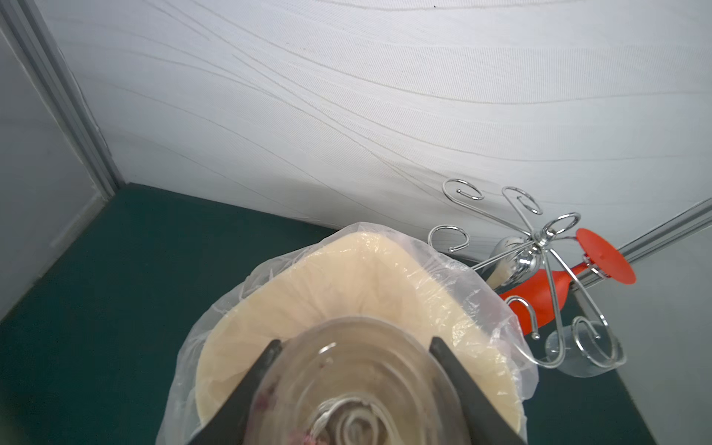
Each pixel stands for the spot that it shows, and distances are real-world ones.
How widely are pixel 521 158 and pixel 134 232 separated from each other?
0.727m

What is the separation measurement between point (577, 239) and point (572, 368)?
23.7 cm

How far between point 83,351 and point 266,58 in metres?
0.459

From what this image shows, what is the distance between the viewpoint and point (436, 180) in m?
0.495

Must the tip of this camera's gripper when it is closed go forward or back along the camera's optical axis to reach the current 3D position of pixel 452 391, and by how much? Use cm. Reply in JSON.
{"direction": "back", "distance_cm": 2.2}

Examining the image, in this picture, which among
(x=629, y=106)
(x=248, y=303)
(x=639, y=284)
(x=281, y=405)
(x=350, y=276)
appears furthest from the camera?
(x=639, y=284)

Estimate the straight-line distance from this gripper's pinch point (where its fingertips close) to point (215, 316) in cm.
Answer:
13.5

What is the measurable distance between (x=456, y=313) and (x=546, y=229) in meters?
0.139

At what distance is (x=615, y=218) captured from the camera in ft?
1.806

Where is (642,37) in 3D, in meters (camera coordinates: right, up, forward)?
(0.372, 0.212, 0.318)

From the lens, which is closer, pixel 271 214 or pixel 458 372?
pixel 458 372

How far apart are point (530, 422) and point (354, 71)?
0.631m

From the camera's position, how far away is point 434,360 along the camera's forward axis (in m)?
0.087

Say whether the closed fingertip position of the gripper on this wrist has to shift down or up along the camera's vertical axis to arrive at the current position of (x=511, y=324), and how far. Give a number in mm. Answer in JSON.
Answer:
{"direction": "down", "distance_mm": 34}

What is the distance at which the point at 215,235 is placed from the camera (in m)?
0.507

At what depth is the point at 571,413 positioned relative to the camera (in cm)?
47.5

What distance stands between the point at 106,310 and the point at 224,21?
43.2 cm

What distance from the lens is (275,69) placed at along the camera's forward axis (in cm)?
36.2

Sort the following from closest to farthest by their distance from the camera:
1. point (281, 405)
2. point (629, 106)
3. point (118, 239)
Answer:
point (281, 405)
point (629, 106)
point (118, 239)

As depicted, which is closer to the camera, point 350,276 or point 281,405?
point 281,405

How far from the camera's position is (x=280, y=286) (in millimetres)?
214

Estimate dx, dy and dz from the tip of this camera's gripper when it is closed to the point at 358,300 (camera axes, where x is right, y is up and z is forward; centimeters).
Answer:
(0.8, -5.7, 23.8)

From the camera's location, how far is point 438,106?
0.390 metres

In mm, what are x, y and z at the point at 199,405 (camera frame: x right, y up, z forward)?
(-90, -105, 146)

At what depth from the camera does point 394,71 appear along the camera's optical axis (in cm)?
35.7

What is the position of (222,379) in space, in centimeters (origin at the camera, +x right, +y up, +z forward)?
(-8.5, -10.2, 16.5)

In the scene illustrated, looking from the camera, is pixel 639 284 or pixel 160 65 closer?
pixel 160 65
